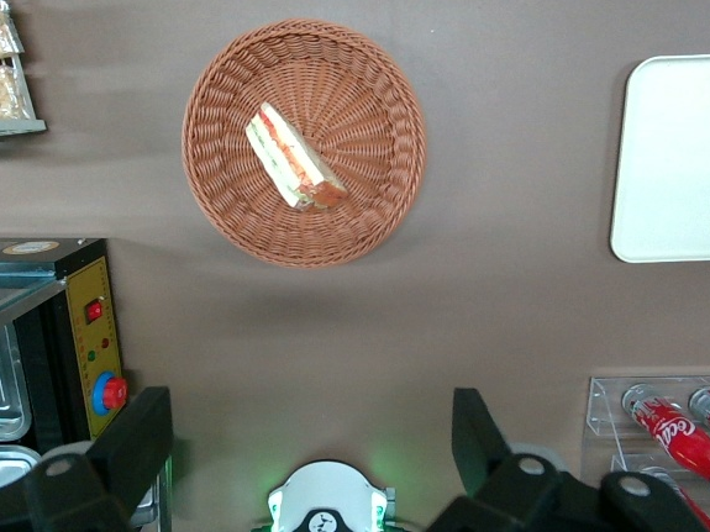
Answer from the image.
### Along the camera axes (x right, y down, z forward), how far is the sandwich from the camera in each direction? Give signed values in mm.
-64, -90, 530

